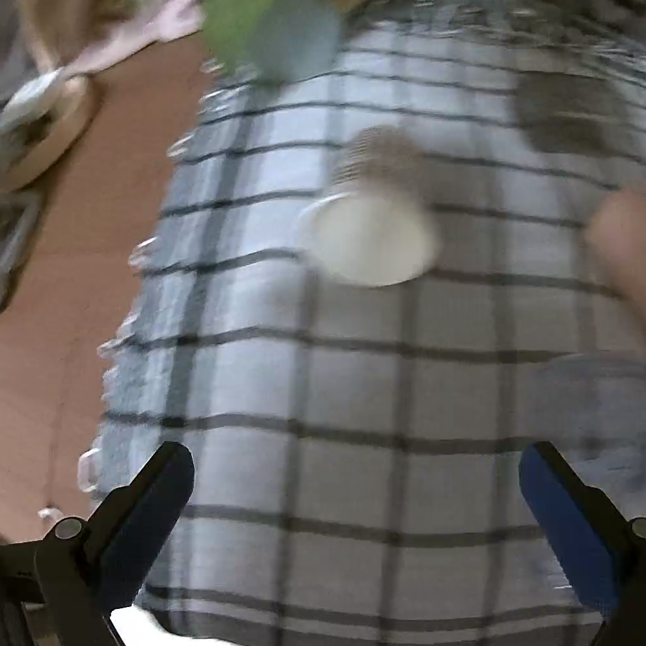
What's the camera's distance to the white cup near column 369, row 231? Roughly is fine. 21 centimeters or so.
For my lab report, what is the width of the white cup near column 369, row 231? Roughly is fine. I'd put it at 7 centimeters.
